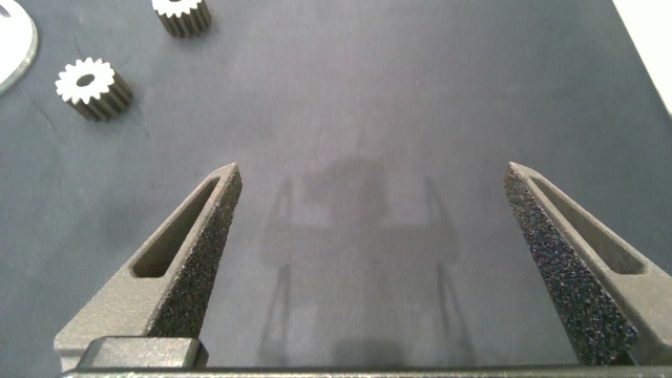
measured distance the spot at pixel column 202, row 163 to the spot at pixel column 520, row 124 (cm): 25.2
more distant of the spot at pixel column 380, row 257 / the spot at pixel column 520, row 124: spot at pixel column 520, row 124
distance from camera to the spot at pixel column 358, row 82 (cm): 28.8
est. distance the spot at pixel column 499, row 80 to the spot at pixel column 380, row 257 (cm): 18.7
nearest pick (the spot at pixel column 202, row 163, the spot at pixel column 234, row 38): spot at pixel column 202, row 163
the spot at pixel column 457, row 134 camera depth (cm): 26.8
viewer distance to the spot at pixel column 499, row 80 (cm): 29.1
